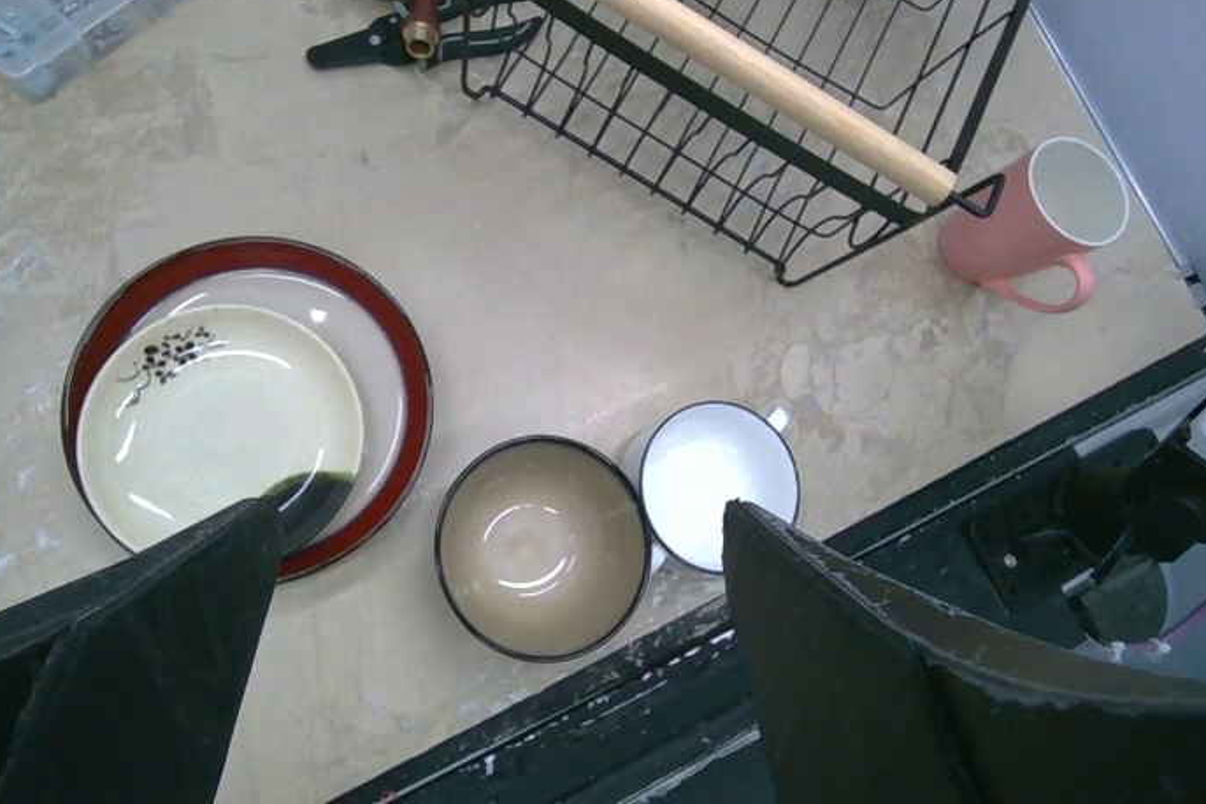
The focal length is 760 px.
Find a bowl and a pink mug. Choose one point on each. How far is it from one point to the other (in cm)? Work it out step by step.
Bowl: at (539, 536), depth ≈ 48.2 cm
Pink mug: at (1040, 234), depth ≈ 51.8 cm
Gap across the image ≈ 40.0 cm
Depth gap = 51.8 − 48.2 = 3.6 cm
Distance = √(gap across the image² + depth gap²) = √(40.0² + 3.6²) = 40.2 cm
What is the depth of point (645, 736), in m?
0.469
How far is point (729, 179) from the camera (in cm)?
57.8
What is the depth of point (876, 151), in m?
0.370
